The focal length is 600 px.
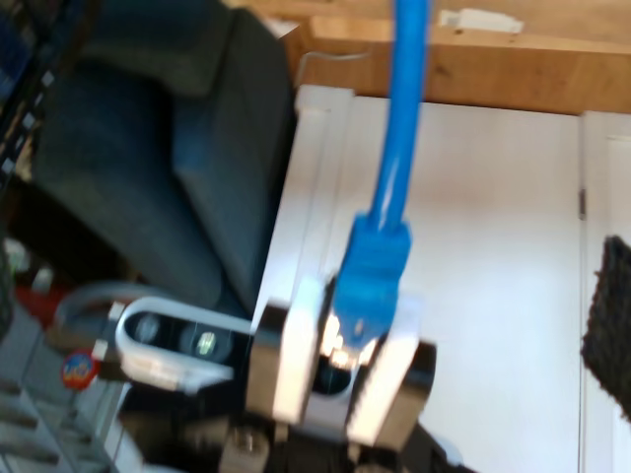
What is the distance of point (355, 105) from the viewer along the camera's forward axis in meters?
2.12

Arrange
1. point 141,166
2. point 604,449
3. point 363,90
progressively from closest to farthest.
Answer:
point 141,166
point 604,449
point 363,90

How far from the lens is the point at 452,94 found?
2080 millimetres

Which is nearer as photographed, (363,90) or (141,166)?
(141,166)

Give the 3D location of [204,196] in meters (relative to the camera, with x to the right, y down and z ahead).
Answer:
(-0.249, -0.080, 1.264)

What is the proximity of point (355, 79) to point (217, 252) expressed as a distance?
3.078 feet

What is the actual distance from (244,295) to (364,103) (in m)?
0.84

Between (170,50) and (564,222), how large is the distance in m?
1.30

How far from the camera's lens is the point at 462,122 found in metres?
2.06

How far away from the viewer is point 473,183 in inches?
76.25

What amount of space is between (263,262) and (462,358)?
0.66m

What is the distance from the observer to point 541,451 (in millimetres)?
1577

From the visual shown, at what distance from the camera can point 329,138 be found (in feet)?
6.76

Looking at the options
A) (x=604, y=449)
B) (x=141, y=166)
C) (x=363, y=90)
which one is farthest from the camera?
(x=363, y=90)

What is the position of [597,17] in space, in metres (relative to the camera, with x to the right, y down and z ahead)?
(0.244, -0.193, 0.536)

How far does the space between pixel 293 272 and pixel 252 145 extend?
0.43 m

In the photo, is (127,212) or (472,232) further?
(472,232)

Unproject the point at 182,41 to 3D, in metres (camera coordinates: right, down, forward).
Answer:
(-0.251, -0.347, 1.087)

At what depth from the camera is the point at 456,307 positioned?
174.1 centimetres

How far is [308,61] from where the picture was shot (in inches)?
82.55

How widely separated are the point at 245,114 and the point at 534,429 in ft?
3.64

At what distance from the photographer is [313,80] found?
2.18m

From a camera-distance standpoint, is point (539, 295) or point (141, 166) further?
point (539, 295)
